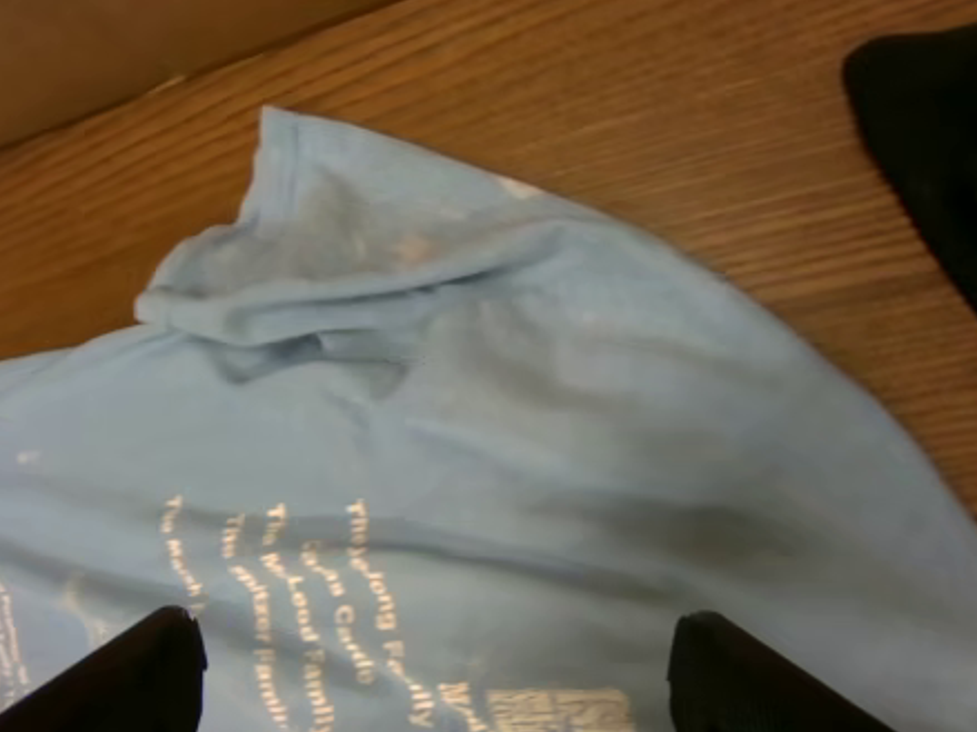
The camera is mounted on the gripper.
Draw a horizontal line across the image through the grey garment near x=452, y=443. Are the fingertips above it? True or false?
False
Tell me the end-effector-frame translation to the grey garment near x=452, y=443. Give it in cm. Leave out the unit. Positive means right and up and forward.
[0.7, -7.6, 19.1]
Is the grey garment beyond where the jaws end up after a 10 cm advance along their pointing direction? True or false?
True
